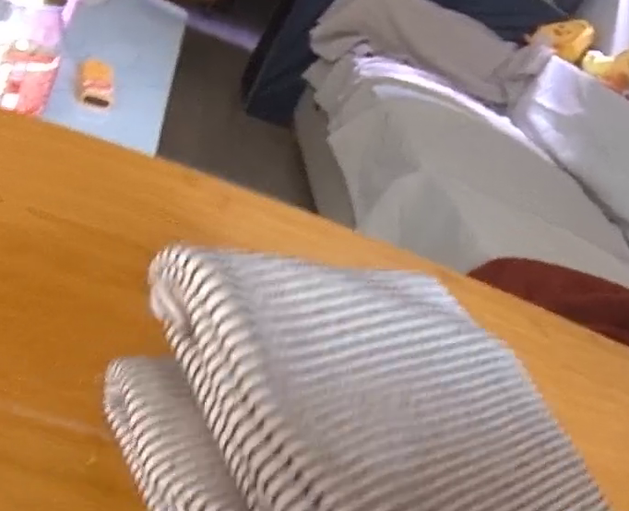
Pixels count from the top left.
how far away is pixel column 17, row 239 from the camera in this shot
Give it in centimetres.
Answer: about 31.1cm
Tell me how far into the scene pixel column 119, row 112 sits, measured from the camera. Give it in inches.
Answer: about 32.5in
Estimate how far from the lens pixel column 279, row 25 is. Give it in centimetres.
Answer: about 240.3cm
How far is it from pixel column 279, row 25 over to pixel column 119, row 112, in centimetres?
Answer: about 171.0cm
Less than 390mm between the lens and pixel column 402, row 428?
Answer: yes
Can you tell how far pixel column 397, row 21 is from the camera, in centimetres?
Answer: about 215.7cm
